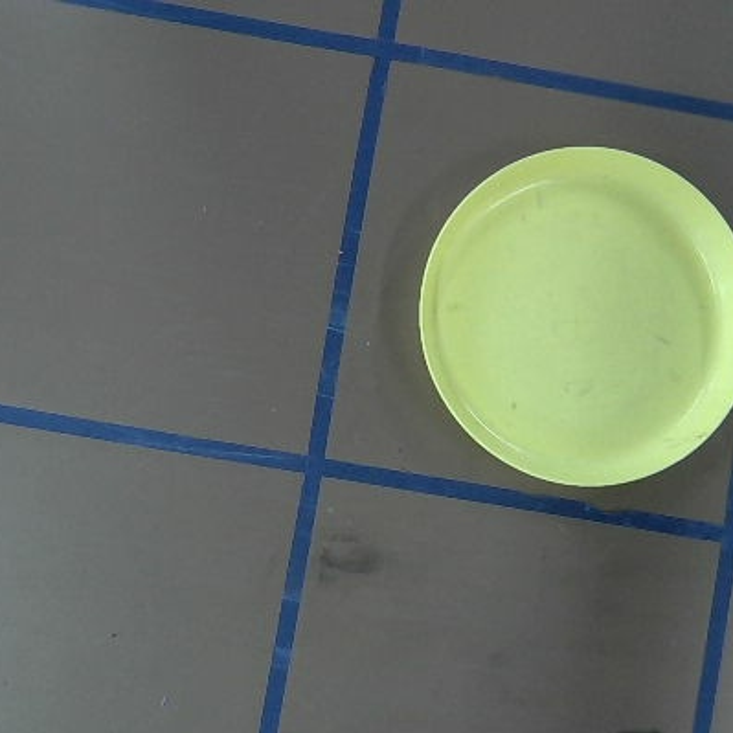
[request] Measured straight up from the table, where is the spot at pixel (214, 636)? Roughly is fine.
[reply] About 0 cm.
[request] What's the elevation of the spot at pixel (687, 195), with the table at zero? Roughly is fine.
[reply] About 2 cm.
